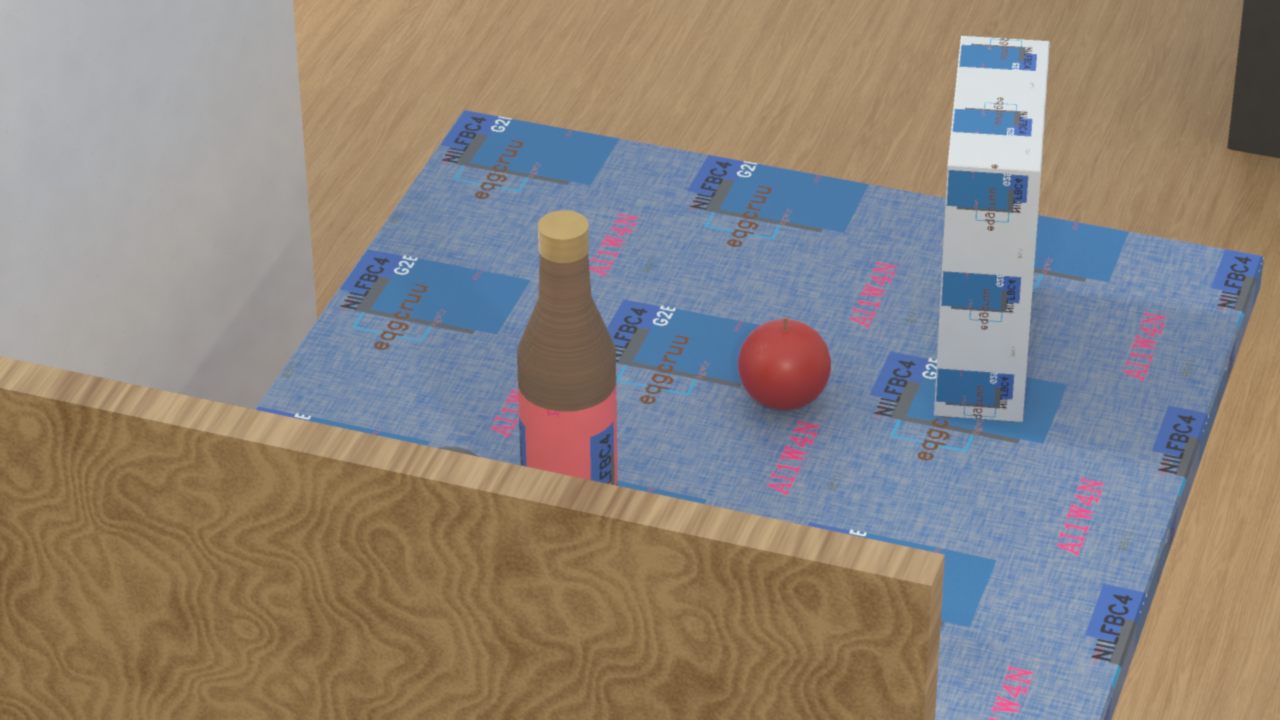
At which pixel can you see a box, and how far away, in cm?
(991, 228), 222.2 cm

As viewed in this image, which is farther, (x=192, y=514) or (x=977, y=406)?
(x=977, y=406)

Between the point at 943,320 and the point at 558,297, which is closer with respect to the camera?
the point at 558,297

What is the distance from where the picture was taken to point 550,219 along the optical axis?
6.871 ft

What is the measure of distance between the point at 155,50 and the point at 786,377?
1.612ft

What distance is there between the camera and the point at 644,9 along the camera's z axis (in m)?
4.494

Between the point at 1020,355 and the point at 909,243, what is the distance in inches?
8.58

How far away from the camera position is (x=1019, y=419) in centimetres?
230.9

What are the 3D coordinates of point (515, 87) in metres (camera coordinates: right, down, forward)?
(-0.153, -0.334, 4.349)

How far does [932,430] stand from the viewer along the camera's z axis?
2305mm

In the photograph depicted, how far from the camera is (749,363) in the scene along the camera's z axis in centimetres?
229.7

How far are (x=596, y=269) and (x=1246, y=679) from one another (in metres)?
1.261

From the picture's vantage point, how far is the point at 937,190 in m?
4.164

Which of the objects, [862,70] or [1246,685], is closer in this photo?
[1246,685]

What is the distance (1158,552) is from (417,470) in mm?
868

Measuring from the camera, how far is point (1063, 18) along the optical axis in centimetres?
446.9

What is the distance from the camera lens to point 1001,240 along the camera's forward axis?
2.227 m

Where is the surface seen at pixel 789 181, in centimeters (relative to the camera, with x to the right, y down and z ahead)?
(10.7, -12.8, 253.6)
